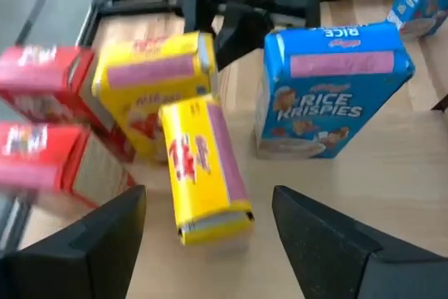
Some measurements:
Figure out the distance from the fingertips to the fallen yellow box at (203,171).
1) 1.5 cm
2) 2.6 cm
2
